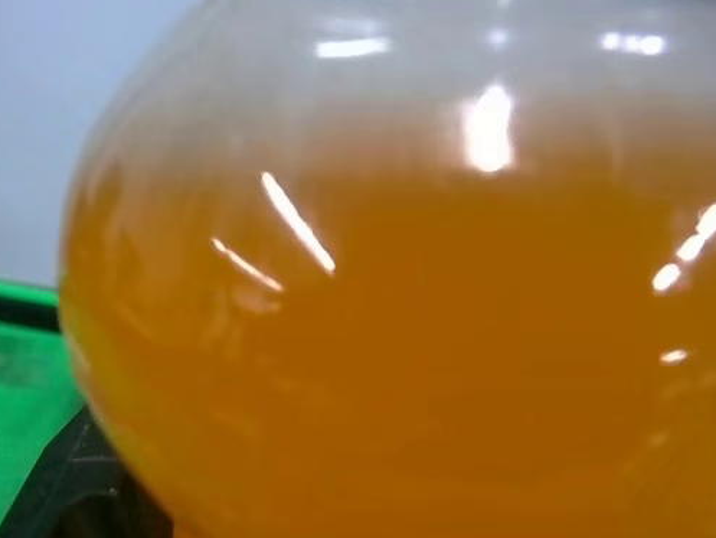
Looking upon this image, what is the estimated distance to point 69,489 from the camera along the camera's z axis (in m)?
0.06

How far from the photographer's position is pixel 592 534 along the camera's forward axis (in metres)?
0.07

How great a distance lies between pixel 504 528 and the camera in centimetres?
6.8

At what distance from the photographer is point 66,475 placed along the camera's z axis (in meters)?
0.06
